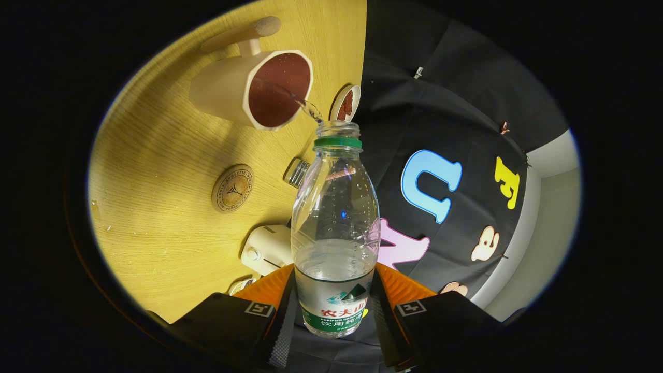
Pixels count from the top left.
1. Identify whichever of the white gadget located at 267,248 and the round coaster located at 233,188 lies farther from the camera.
the white gadget
2. Identify whichever of the little jar located at 296,172 and the bottle located at 335,223 lies farther from the camera.
the little jar
3. Identify whichever of the point at 443,282 and the point at 282,272 lies farther from the camera.
the point at 443,282
4. Identify whichever of the point at 405,236 and the point at 422,299 lies farther from the camera.
the point at 405,236
5. Please report the distance between the lens and the point at 387,163. Report lengths in centimeters.
approximately 70 cm
6. What's the range from the camera to the point at 456,191 in centimeters?
approximately 67 cm
7. Is the gap between the camera and the point at 458,135 smaller than 30 cm?
no
8. Could you work out the distance between the point at 443,282 and the bottle located at 335,223 in centimeters?
approximately 92 cm
